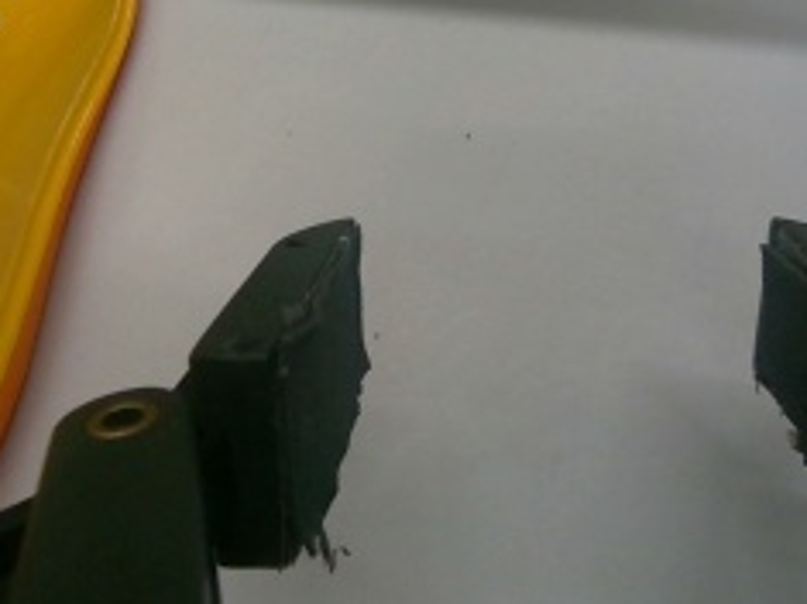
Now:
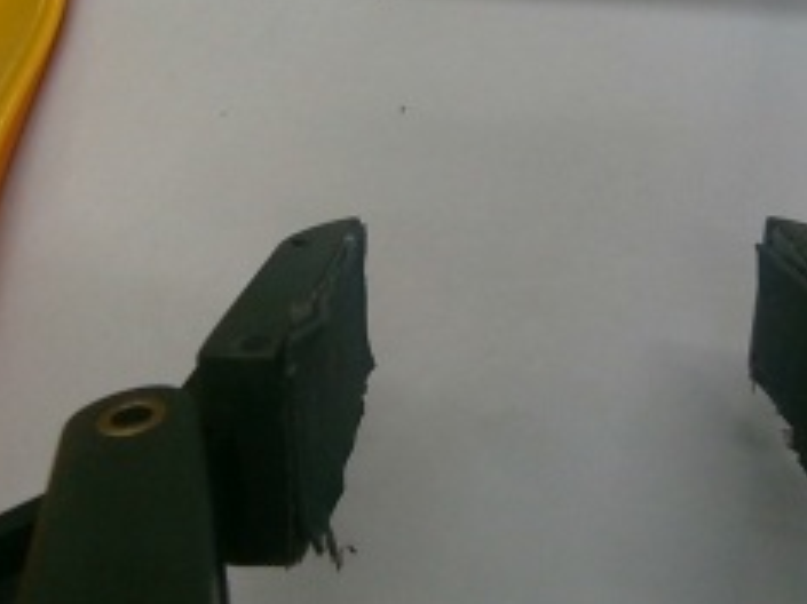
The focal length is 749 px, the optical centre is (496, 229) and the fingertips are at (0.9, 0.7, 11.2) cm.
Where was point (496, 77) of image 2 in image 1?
[554, 105]
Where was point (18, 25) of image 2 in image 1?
[93, 39]
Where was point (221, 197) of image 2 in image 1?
[287, 216]
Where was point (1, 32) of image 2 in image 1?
[76, 46]
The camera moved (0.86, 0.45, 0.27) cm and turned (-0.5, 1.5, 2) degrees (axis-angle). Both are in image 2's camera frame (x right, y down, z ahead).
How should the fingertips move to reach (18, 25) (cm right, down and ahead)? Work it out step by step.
Match in image 1: (93, 39)
Lens distortion: small
With the camera's turn undone = (93, 39) rotated by (0.5, -1.5, -2) degrees = (60, 44)
Parallax in x = 60 - 18 = 42 px
Pixels from centre = 60 - 496 = -436 px
Depth = (focal length × move right - pixels from centre × move ahead) / parallax = (749 × 0.86 - (-436) × 0.27) / 42 = (644.14 - (-117.72)) / 42 = 761.86 / 42 = 18.1 cm
Right of the camera ≈ -11.7 cm
Down from the camera ≈ -5.0 cm
Offset = (right, down, depth) - fingertips = (-11.7, -5.0, 18.1) - (0.9, 0.7, 11.2) = (-12.6, -5.7, 6.9) cm
Between the fingers? no
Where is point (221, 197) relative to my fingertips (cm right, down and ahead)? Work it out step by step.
Match in image 1: (287, 216)
Lens distortion: small
With the camera's turn undone = (287, 216) rotated by (0.5, -1.5, -2) degrees = (265, 217)
Parallax in x = 265 - 221 = 44 px
Pixels from centre = 265 - 496 = -231 px
Depth = (focal length × move right - pixels from centre × move ahead) / parallax = (749 × 0.86 - (-231) × 0.27) / 44 = (644.14 - (-62.37)) / 44 = 706.51 / 44 = 16.1 cm
Right of the camera = (x - centre x) × depth / focal length = (221 - 496) × 16.1 / 749 = -5.9 cm
Down from the camera = (y - centre y) × depth / focal length = (197 - 229) × 16.1 / 749 = -0.7 cm
Offset = (right, down, depth) - fingertips = (-5.9, -0.7, 16.1) - (0.9, 0.7, 11.2) = (-6.8, -1.4, 4.9) cm
Between the fingers? no
